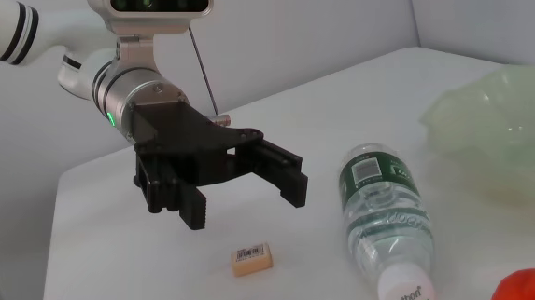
the eraser length: 3.3 centimetres.
width of the eraser: 2.1 centimetres.
the bottle vs the eraser farther: The eraser.
